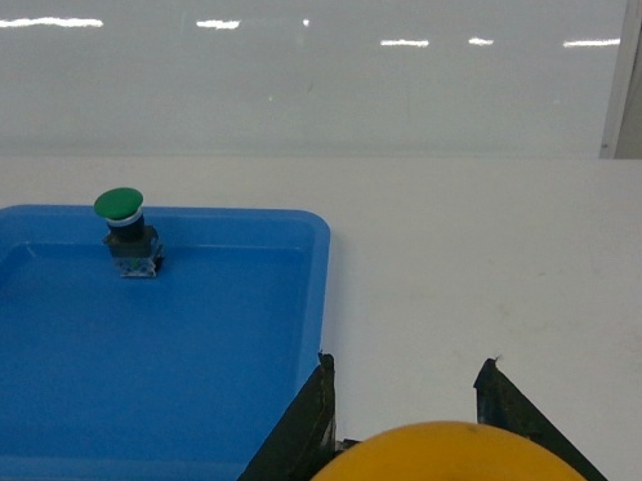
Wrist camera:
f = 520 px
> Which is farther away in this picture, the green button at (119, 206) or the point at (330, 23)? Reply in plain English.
For the green button at (119, 206) versus the point at (330, 23), the deeper object is the point at (330, 23).
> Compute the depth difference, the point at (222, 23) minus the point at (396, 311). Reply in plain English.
Depth-wise, the point at (222, 23) exceeds the point at (396, 311) by 6.5 in.
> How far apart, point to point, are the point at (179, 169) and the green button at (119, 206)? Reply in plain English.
Measured point to point, the point at (179, 169) and the green button at (119, 206) are 7.8 in apart.
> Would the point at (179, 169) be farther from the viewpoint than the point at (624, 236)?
Yep.
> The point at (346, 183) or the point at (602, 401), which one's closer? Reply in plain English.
Comparing how far the point at (602, 401) and the point at (346, 183) are from the camera, the nearer is the point at (602, 401).
